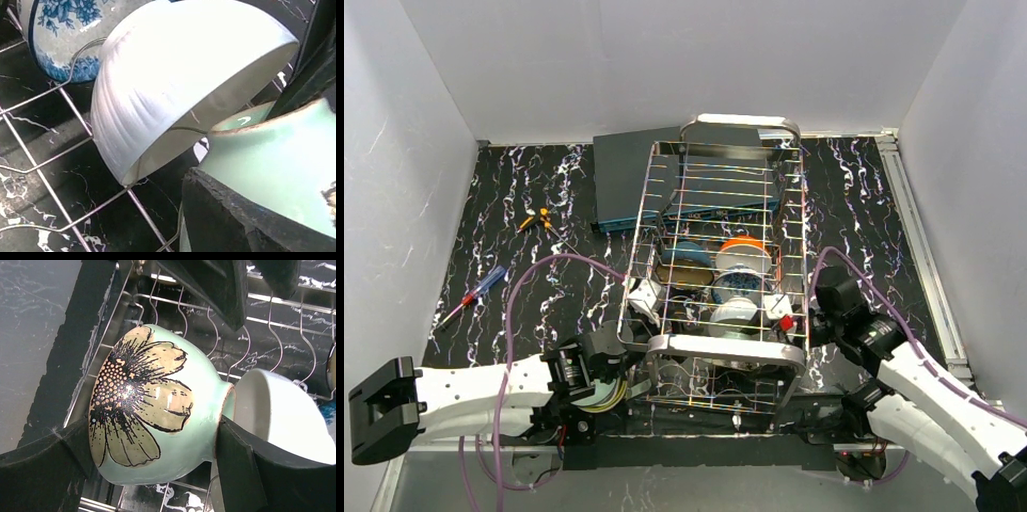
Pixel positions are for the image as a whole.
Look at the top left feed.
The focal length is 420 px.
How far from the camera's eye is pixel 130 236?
0.933 ft

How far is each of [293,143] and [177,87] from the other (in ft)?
0.168

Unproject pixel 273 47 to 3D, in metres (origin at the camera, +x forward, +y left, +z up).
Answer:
(0.193, -0.044, 0.034)

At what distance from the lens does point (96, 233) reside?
27.5 centimetres

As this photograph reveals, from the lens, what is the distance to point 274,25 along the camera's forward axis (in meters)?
0.208

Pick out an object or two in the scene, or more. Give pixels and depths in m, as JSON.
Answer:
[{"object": "white bowl", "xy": [183, 73], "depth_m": 0.186}, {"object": "pale green bowl", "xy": [309, 170], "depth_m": 0.169}]

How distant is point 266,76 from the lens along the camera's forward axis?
9.89 inches

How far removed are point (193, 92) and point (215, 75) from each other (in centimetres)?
1.2

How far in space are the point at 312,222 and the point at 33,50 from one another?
0.536 ft

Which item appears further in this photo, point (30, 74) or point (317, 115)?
point (30, 74)

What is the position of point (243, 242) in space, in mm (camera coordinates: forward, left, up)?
(96, -16, -25)

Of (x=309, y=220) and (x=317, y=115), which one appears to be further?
(x=317, y=115)

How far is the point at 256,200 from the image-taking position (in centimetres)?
17.5

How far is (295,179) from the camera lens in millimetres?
170

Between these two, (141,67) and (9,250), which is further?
(9,250)

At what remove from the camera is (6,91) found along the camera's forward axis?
289 mm

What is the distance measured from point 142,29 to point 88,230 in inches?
5.44

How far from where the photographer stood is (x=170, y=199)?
31.2 cm
